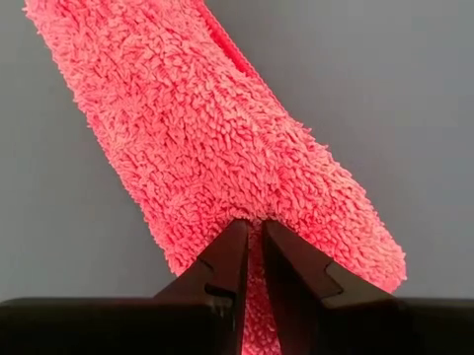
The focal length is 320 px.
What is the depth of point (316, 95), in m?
0.15
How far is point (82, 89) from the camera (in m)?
0.12
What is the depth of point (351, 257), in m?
0.11
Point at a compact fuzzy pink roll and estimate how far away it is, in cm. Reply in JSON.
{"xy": [221, 148], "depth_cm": 10.9}
